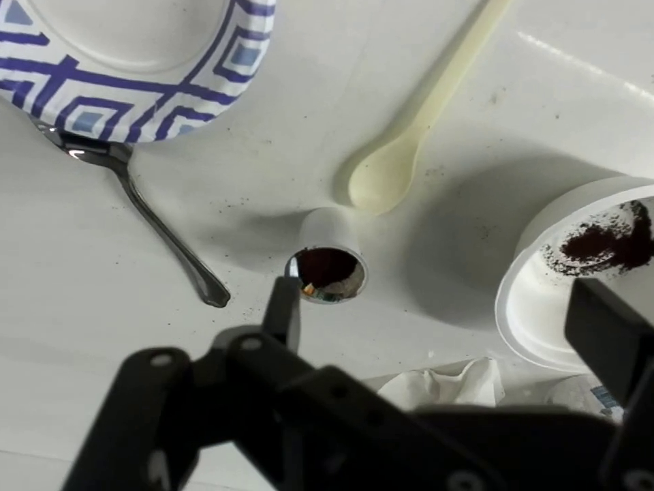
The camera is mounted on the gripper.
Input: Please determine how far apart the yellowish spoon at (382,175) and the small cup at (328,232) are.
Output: 4.7 centimetres
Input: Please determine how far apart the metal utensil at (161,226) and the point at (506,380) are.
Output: 31.6 centimetres
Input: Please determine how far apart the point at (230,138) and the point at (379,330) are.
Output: 19.4 centimetres
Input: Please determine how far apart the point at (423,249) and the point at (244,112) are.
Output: 15.0 centimetres
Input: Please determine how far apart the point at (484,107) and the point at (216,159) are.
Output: 15.8 centimetres
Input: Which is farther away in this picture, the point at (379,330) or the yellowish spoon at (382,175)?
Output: the point at (379,330)
